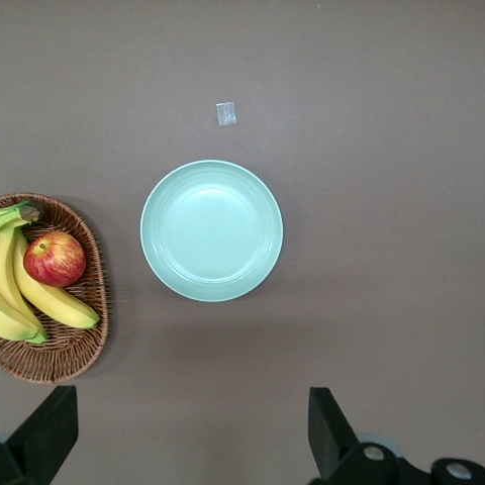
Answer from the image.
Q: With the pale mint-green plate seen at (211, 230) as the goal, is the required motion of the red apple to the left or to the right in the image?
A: right
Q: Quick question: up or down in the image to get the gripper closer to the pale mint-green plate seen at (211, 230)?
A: up
